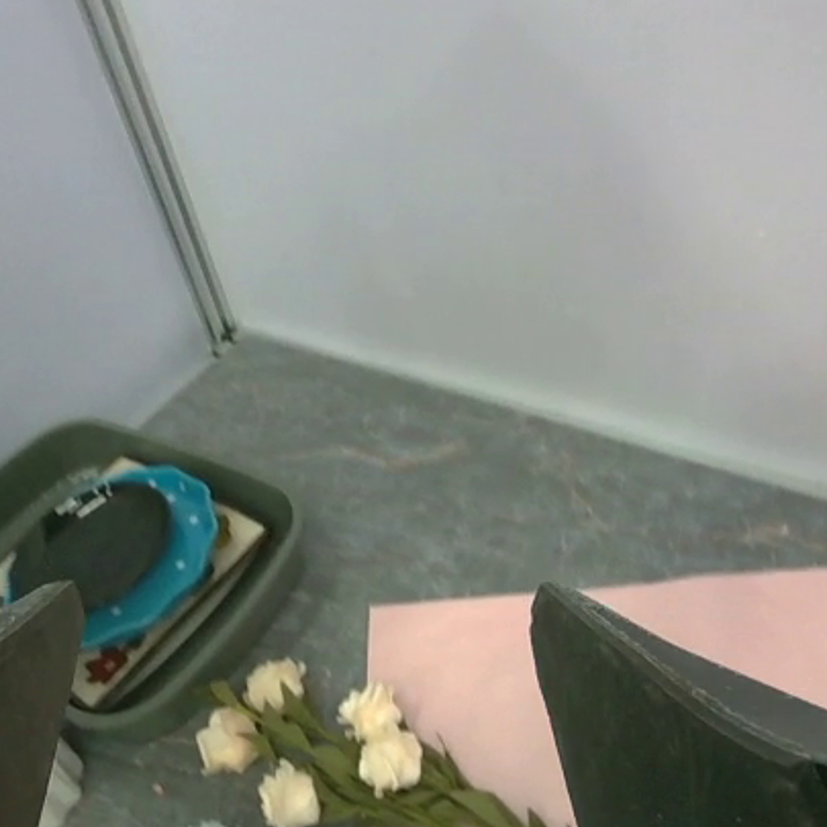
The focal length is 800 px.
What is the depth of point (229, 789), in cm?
56.4
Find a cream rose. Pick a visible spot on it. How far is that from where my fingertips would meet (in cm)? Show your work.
Where the fingertips would meet: pixel (304, 604), depth ≈ 14.9 cm
Cream rose: pixel (288, 801), depth ≈ 51.1 cm
Forward = object depth - fingertip depth = 51.1 - 14.9 = 36.2 cm
Right of the fingertips ≈ -1.5 cm
Down from the fingertips ≈ 17.8 cm
Distance = √(forward² + right² + down²) = √(36.2² + (-1.5)² + 17.8²) = 40.4 cm
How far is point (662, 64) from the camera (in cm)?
50.8
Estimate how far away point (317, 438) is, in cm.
80.6
